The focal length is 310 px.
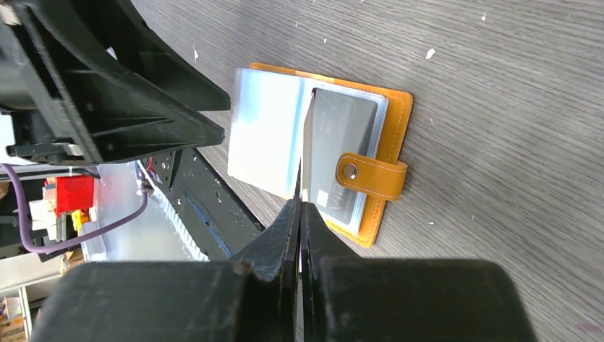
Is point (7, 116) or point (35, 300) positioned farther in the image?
point (35, 300)

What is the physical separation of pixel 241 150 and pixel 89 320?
0.25 metres

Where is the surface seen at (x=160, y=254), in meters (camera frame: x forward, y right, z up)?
(0.491, -0.222, -0.132)

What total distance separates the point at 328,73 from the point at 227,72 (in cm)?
13.4

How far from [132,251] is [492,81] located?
0.64 m

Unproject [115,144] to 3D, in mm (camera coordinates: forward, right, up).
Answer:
(210, -125, 17)

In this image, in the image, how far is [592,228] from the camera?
0.13 metres

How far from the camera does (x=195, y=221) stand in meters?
0.39

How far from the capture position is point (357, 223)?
0.21m

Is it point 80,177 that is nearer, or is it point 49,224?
point 80,177

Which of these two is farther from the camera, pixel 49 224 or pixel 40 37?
pixel 49 224

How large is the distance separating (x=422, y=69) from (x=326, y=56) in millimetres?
74

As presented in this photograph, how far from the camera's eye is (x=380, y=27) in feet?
0.63

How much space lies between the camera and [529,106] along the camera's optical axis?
143mm

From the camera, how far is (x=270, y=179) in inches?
10.27

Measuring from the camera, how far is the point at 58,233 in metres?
1.24

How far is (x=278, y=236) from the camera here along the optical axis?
97 millimetres

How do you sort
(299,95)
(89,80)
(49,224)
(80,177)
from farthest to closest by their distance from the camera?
(49,224) > (80,177) > (299,95) > (89,80)

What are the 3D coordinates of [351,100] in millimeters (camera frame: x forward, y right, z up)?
(201, 32, 45)

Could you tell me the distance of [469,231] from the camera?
0.17 metres

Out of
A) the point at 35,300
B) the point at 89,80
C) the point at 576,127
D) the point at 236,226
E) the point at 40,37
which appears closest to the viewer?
the point at 576,127

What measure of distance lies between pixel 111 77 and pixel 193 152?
0.706ft

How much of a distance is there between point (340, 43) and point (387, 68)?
0.04m
